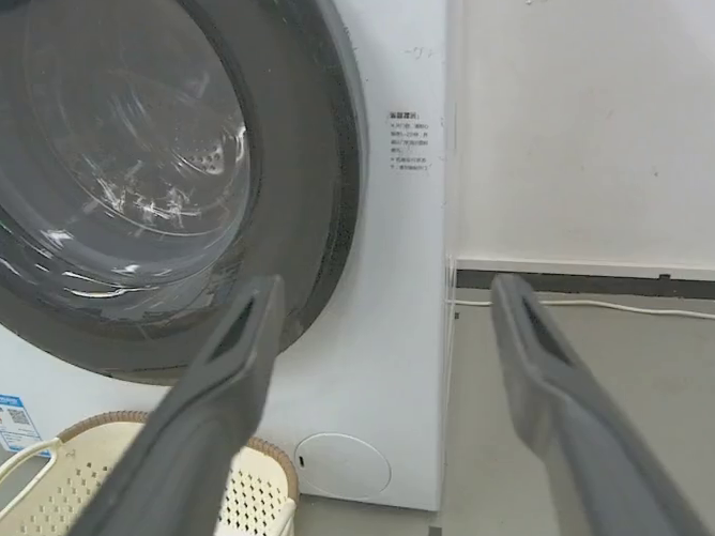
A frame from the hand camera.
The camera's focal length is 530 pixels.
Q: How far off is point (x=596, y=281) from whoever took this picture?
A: The depth is 102.0 centimeters.
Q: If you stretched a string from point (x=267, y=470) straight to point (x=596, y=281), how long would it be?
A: Around 74.7 centimeters, point to point.
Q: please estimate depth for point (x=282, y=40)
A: The depth is 35.8 centimeters.
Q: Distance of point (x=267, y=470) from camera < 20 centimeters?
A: no
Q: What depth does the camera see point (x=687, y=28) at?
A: Close to 78.8 centimeters.
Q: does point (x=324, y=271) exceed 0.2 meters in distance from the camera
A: yes
